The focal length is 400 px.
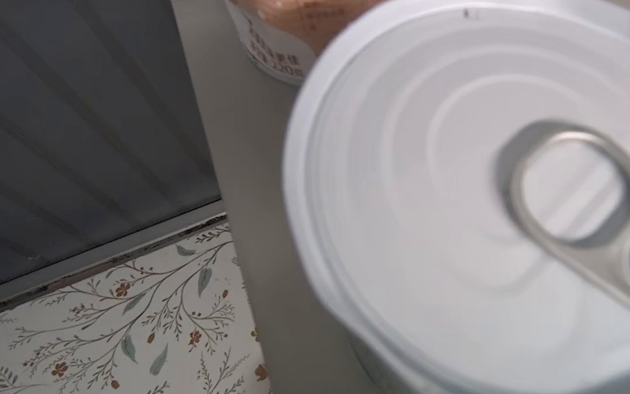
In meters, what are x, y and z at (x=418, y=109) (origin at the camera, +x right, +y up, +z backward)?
(0.023, 0.018, -0.084)

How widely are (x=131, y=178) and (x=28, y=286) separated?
18.7 centimetres

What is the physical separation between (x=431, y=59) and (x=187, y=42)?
0.379 ft

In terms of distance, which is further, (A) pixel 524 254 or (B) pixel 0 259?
(B) pixel 0 259

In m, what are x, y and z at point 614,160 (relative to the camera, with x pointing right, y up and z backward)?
(0.061, 0.007, -0.070)

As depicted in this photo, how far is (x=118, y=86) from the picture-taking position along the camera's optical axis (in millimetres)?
418

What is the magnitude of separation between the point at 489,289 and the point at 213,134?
0.113 m

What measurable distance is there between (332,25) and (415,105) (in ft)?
0.182

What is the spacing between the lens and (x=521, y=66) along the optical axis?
3.43 inches

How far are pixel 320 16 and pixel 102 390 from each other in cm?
48.8

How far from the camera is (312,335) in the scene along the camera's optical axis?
0.112m

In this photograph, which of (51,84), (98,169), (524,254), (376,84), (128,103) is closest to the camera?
(524,254)

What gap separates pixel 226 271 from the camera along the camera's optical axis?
51.9cm

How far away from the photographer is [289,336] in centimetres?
11.3

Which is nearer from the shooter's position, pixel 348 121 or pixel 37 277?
pixel 348 121

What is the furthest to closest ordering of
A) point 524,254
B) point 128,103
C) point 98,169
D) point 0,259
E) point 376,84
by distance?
1. point 0,259
2. point 98,169
3. point 128,103
4. point 376,84
5. point 524,254

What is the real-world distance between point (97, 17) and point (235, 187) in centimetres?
29.5

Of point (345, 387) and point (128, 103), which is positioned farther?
point (128, 103)

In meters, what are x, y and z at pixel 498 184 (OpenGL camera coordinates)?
(0.036, 0.002, -0.072)

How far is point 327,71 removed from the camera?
9.3cm

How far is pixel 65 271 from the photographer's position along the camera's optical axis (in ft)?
1.871

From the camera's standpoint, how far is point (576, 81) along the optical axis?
8.2 centimetres

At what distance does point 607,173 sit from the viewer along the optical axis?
7.0cm
